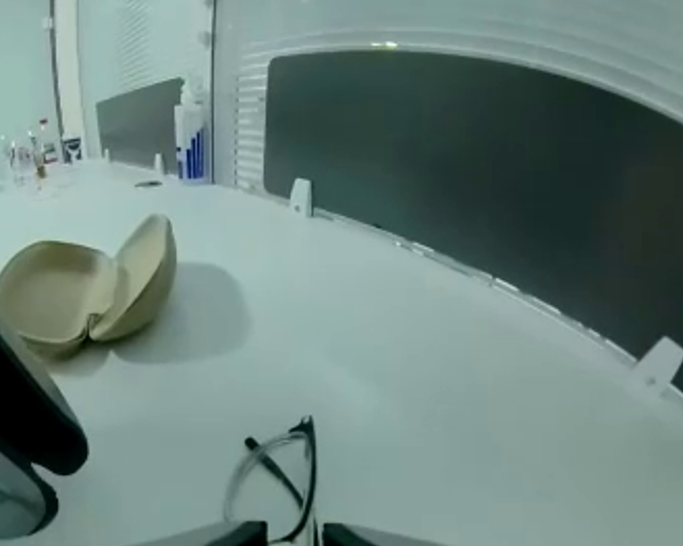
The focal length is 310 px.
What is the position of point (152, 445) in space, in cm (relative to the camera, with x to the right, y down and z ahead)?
(-9.7, 8.5, 12.5)

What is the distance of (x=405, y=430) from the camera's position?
167 millimetres

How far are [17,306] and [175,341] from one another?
134 mm

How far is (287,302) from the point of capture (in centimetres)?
27.7

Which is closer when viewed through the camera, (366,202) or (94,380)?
(94,380)

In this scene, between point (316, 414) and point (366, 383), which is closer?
point (316, 414)

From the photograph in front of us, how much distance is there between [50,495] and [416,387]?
0.206 m

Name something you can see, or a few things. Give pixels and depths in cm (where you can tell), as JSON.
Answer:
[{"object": "dark panel", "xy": [565, 229], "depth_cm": 32.2}, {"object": "case", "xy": [86, 291], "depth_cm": 23.4}, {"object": "glasses", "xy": [277, 478]}, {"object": "white table", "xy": [520, 416], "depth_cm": 19.3}]

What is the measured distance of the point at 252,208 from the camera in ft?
1.816

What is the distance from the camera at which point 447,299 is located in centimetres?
33.1

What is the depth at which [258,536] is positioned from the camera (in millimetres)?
73

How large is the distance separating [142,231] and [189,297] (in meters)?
0.093

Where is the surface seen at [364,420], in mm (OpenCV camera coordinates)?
(15, 85, 169)

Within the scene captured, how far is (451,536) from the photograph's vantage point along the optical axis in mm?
111

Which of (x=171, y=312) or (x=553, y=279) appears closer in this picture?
(x=171, y=312)

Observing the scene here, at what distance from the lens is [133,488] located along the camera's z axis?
101 mm

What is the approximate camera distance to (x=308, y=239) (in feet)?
1.418

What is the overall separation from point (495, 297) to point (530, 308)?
0.151 ft
